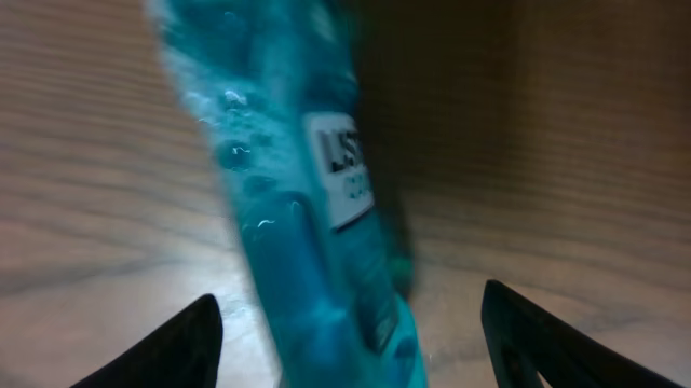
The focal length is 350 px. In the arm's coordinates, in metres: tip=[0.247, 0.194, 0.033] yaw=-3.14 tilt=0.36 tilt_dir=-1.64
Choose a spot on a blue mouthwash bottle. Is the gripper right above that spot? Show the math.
Blue mouthwash bottle: pixel (292, 205)
Spot straight below the gripper: (341, 320)
Error right in the picture ≈ -0.011 m
Error up in the picture ≈ 0.034 m
Picture right, in the arm's axes = (cos(yaw), sin(yaw)) = (cos(-3.14), sin(-3.14)) = (-1.000, -0.002)
Picture up, in the arm's axes = (-sin(yaw), cos(yaw)) = (0.002, -1.000)
Move = error right × picture right + error up × picture up = -0.011 × (-1.000, -0.002) + 0.034 × (0.002, -1.000) = (0.011, -0.034) m
Goal = tip + move = (0.247, 0.194) + (0.011, -0.034) = (0.258, 0.160) m
Distance to move = √(0.011² + (-0.034)²) = 0.036 m
Lined up (within 0.02 m)? 0.036 ≥ 0.02, so no
